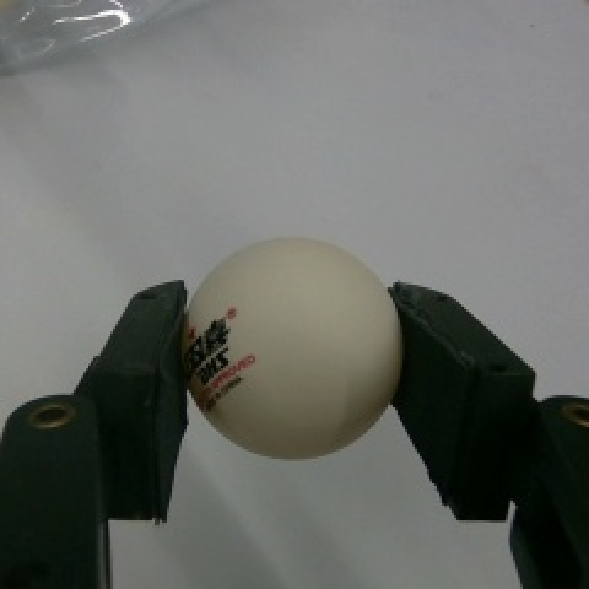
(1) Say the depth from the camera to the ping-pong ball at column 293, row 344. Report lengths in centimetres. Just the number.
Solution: 7.4
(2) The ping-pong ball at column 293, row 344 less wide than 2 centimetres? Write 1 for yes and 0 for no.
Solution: 0
